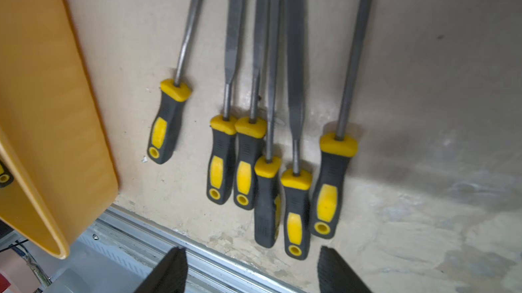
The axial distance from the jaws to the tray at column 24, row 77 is 6.6cm.
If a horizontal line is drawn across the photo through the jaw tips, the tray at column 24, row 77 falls above it.
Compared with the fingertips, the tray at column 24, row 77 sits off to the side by 13.3cm left.
